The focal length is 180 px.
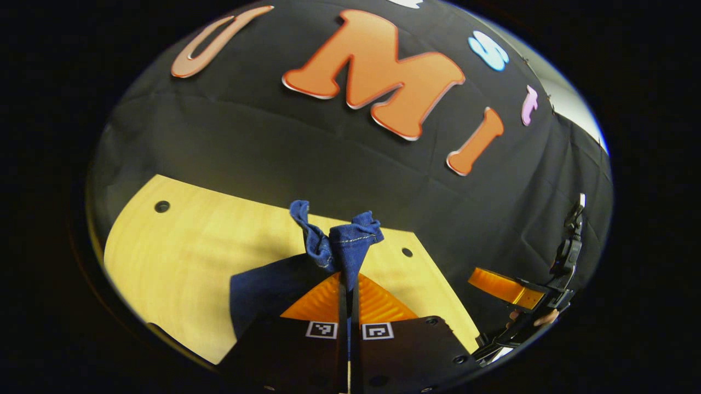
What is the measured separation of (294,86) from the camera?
0.279m

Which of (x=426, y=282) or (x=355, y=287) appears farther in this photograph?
(x=426, y=282)

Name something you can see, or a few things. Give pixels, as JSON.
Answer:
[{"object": "jeans", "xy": [350, 235]}, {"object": "light table", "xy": [181, 246]}]

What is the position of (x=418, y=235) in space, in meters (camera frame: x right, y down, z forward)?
(0.283, 0.156, 0.664)

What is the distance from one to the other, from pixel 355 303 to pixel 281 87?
0.422m

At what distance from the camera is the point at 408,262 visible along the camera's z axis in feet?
1.564

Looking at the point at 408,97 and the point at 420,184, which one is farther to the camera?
the point at 420,184

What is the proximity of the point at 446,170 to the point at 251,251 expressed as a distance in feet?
2.024

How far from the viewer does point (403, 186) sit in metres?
0.494

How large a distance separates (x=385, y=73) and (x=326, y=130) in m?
0.195

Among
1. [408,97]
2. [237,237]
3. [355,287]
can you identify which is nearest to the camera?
[355,287]

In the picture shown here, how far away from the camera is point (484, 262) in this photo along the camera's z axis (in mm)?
614

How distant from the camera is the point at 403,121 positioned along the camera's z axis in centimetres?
34.4

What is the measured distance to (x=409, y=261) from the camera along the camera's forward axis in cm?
48.2

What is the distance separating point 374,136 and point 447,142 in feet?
0.666

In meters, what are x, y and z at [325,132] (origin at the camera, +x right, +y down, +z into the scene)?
(-0.053, -0.176, 0.362)

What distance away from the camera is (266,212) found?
54.5 cm

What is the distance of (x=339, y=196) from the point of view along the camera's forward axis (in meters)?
0.508
